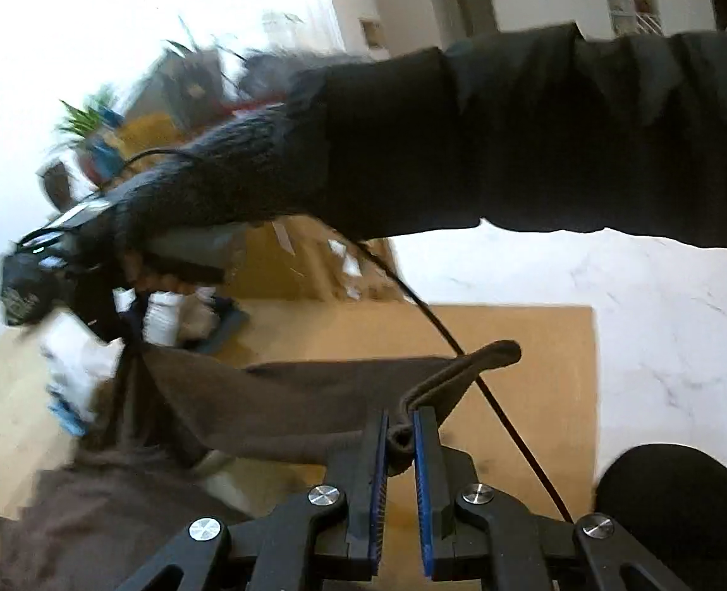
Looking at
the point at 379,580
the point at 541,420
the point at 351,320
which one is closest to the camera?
the point at 379,580

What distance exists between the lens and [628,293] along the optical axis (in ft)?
3.436

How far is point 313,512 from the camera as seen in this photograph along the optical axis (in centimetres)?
7.1

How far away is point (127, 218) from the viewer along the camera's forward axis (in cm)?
22.6

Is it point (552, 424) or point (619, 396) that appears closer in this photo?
point (552, 424)

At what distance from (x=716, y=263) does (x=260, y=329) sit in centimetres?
153.7

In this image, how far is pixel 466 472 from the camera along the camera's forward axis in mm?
88

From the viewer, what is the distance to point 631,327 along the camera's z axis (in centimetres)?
93.2

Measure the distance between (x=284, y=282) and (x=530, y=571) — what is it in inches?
21.48

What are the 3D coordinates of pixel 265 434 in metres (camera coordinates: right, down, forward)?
(-0.056, 0.076, 0.203)

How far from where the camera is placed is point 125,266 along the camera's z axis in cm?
24.4

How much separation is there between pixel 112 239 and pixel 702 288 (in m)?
1.487

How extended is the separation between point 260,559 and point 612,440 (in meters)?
0.904

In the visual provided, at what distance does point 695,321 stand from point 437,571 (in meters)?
1.259

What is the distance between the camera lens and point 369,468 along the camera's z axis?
0.089m

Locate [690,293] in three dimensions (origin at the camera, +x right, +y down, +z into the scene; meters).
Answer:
(1.065, -0.023, 0.944)

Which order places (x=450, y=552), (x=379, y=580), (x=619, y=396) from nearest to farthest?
(x=450, y=552) → (x=379, y=580) → (x=619, y=396)

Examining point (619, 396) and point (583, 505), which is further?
point (619, 396)

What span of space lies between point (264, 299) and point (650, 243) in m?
1.437

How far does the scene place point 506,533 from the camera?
61 mm

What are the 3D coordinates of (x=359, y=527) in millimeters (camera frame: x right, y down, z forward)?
(-2, 48, 70)

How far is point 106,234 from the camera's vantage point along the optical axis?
0.764 feet

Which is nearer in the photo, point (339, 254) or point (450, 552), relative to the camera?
point (450, 552)
